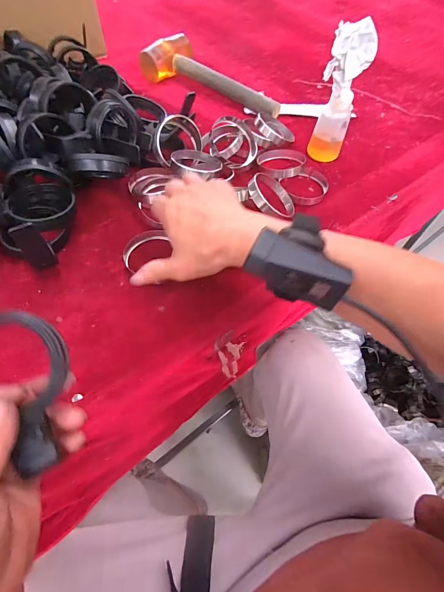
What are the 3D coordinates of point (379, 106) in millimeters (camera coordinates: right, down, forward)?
(314, -378, 611)

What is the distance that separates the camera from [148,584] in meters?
0.305

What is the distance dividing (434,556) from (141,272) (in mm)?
306

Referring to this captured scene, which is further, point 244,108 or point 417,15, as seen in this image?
point 417,15

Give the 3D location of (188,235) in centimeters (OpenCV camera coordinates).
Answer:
(-2.9, -5.4, 27.2)

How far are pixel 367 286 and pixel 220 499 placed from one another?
0.843 meters

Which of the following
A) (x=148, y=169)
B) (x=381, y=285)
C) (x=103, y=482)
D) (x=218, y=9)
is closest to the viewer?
(x=381, y=285)

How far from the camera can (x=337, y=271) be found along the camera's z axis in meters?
0.202

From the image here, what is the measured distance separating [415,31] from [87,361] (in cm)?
122.3

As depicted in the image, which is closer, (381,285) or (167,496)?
(381,285)

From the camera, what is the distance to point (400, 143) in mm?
548

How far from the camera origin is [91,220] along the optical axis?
1.306 feet

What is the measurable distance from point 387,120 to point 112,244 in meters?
0.569

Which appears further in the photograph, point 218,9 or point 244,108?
point 218,9

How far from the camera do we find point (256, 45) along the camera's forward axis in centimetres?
75.6

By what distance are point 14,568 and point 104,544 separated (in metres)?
0.186

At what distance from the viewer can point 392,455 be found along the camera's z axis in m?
0.355

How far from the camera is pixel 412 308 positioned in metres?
0.209

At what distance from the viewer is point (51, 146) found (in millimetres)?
397

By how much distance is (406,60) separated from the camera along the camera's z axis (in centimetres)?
75.2

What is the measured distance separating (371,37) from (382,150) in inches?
7.89

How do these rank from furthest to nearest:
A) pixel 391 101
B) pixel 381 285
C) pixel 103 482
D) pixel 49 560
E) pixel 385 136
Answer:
pixel 391 101 → pixel 385 136 → pixel 103 482 → pixel 49 560 → pixel 381 285

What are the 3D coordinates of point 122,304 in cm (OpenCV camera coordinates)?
(-10.9, 0.9, 33.6)
